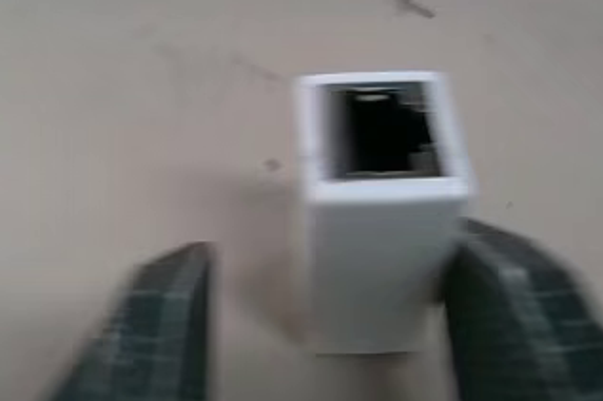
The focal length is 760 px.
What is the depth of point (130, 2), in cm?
14.6
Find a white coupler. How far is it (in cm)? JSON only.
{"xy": [383, 208], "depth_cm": 8.0}
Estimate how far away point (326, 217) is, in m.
0.080
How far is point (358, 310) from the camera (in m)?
0.093
